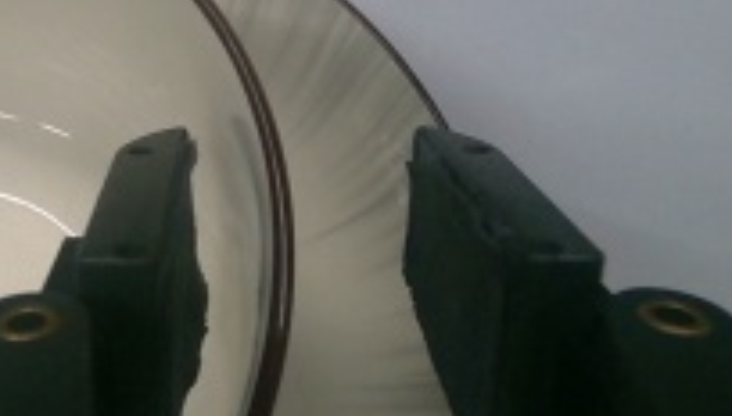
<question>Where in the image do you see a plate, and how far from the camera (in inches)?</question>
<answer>353,231, 5.4 in</answer>
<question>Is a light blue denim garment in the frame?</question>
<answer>Nope</answer>
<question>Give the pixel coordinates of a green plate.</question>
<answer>Not in the image</answer>
